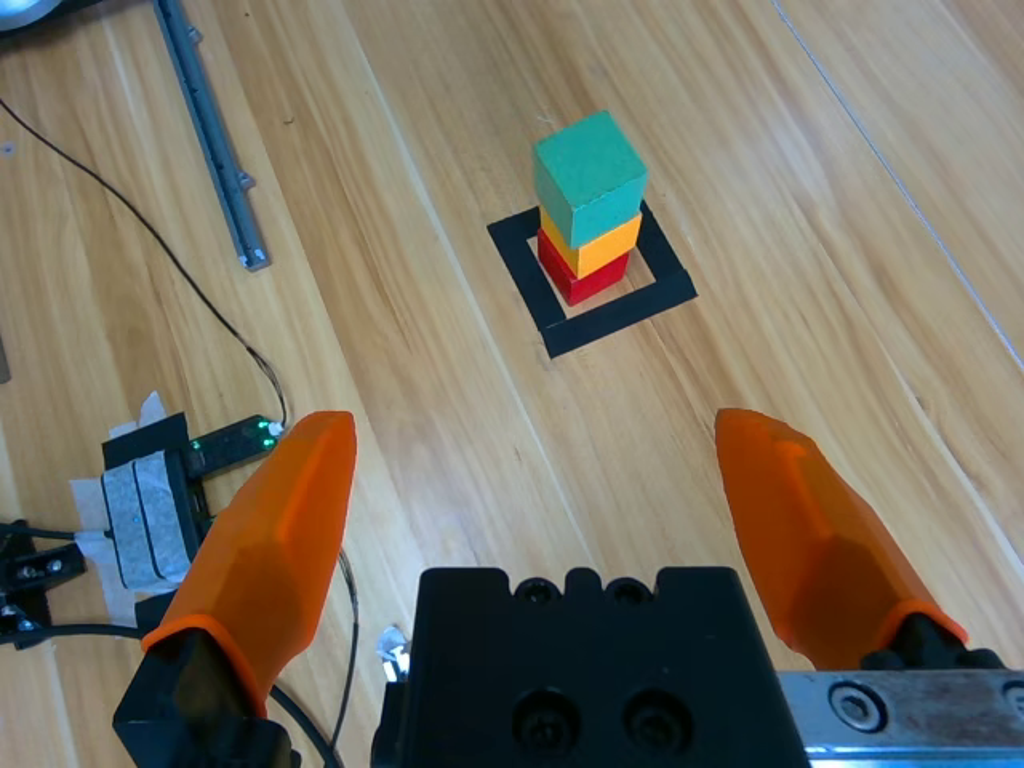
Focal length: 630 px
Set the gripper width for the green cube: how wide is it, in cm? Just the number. 5.3
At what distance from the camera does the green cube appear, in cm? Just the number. 29.1
